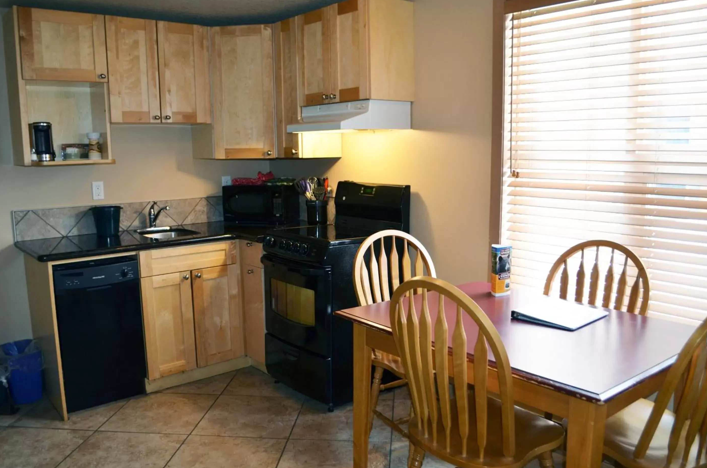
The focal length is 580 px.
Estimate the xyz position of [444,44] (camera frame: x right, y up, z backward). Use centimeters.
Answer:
(50, 104, -316)

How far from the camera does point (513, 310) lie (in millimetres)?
2144

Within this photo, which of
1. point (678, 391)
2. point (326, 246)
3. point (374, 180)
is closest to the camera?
point (678, 391)

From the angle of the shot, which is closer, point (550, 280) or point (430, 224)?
point (550, 280)

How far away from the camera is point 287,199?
159 inches

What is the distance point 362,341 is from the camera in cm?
219

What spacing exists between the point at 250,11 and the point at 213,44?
0.32 m

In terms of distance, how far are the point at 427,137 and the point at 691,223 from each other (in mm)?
1446

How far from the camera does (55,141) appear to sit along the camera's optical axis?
352cm

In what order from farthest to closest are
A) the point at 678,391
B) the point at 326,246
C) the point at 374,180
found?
the point at 374,180 > the point at 326,246 > the point at 678,391

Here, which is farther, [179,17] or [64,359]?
[179,17]

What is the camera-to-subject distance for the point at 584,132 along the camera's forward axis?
264 centimetres

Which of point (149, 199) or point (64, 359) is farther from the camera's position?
point (149, 199)

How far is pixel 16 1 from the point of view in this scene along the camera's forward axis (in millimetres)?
3191

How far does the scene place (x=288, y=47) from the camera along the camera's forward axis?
3622 millimetres

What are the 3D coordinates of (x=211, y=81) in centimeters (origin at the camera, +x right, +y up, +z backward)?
(-94, 100, -377)

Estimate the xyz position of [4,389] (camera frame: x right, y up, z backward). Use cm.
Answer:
(-196, -88, -323)

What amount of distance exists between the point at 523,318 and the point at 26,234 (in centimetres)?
300

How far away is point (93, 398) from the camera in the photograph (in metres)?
3.20

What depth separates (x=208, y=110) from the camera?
3768mm

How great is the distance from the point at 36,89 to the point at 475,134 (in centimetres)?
260

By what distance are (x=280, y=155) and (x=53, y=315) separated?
168cm

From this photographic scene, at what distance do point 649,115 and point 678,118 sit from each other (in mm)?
109
